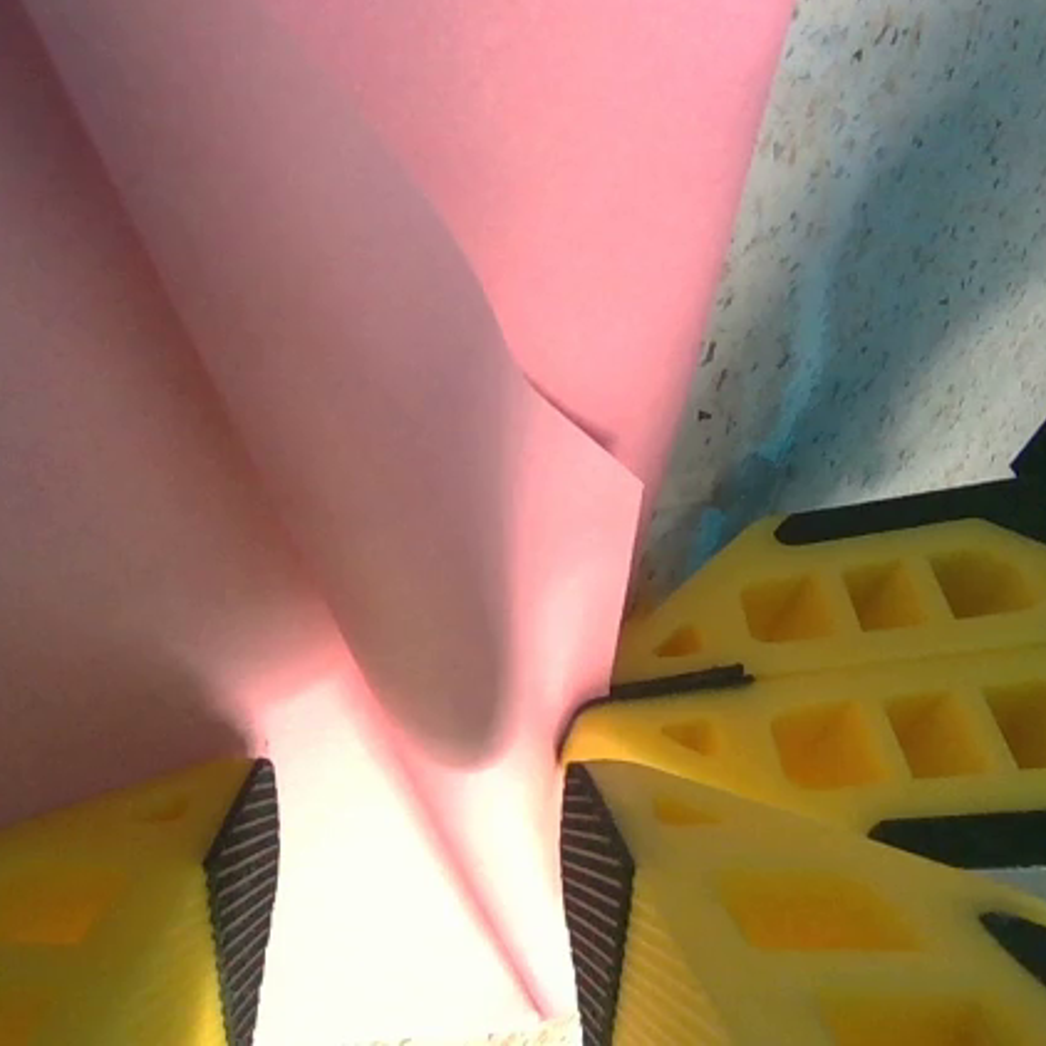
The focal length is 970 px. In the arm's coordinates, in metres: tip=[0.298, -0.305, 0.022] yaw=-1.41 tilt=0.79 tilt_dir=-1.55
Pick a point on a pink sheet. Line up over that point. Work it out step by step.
Pink sheet: pixel (147, 377)
Where the gripper would land: (339, 737)
Gap right in the image ≈ -0.015 m
Gap up in the image ≈ 0.048 m
Image right, in the arm's axes = (cos(yaw), sin(yaw)) = (cos(-1.41), sin(-1.41)) = (0.160, -0.987)
Image up, in the arm's axes = (-sin(yaw), cos(yaw)) = (0.987, 0.160)
Move = gap right × image right + gap up × image up = -0.015 × (0.160, -0.987) + 0.048 × (0.987, 0.160) = (0.045, 0.022) m
Goal = tip + move = (0.298, -0.305) + (0.045, 0.022) = (0.343, -0.283) m
Distance to move = √(0.045² + 0.022²) = 0.050 m
Already lined up (within 0.02 m)? 0.050 ≥ 0.02, so no
